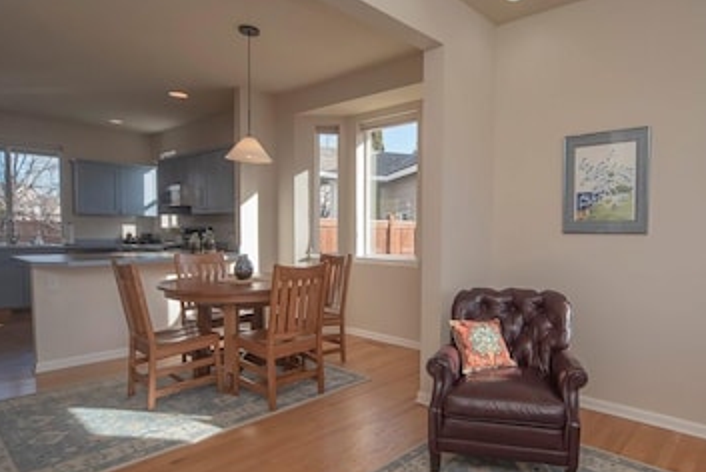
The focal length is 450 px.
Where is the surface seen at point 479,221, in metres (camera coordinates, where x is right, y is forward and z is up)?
(1.00, 3.35, 0.11)

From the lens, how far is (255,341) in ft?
11.3

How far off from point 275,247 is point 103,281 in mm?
1825

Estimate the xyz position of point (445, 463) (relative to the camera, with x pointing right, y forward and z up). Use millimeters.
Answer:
(523, 2367, -1230)

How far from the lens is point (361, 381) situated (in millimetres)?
3741

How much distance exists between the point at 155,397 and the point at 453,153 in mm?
2601

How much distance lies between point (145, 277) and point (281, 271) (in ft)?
7.56

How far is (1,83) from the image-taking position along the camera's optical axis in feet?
19.1

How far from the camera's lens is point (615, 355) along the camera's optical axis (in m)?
2.77

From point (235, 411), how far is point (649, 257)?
2.92 meters

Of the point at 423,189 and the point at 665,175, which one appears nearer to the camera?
the point at 665,175

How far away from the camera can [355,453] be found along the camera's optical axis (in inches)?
101

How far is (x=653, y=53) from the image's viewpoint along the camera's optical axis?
2561mm

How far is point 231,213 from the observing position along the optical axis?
21.1 ft

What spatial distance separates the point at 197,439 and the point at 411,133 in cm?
344

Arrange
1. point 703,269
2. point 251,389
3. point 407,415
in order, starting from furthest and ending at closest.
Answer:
point 251,389
point 407,415
point 703,269

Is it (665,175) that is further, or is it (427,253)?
(427,253)

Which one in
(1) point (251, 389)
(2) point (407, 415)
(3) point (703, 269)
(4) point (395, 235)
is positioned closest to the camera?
(3) point (703, 269)

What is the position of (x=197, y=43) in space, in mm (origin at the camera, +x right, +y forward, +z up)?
(-1248, 4284, 1645)

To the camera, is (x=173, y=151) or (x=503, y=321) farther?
(x=173, y=151)

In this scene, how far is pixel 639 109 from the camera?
2622 mm

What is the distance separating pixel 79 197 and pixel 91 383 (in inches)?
178

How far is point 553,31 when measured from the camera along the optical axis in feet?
10.0
